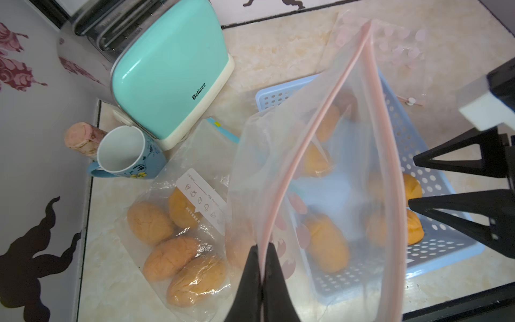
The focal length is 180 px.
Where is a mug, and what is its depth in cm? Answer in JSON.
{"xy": [129, 154], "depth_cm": 33.3}
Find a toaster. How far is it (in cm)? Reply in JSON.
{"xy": [143, 51], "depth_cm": 26.1}
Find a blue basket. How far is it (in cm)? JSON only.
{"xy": [444, 247], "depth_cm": 27.3}
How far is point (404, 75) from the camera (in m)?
0.45
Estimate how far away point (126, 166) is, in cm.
32.6
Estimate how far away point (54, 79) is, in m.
0.41
